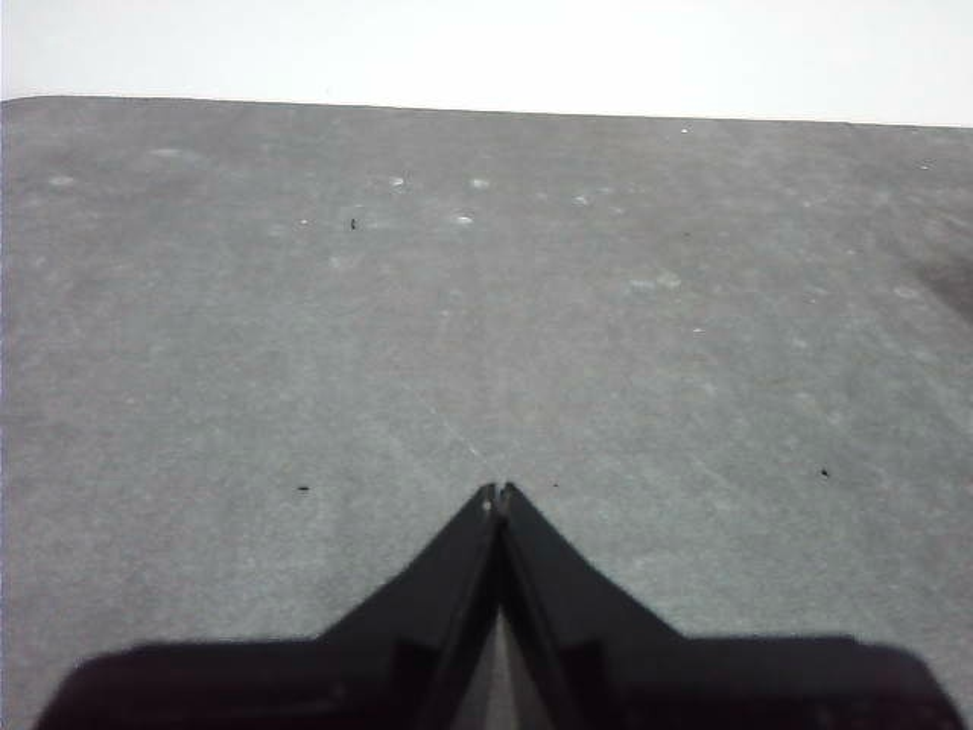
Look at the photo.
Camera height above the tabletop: 204 millimetres
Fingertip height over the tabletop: 105 millimetres
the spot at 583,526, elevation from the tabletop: 0 millimetres
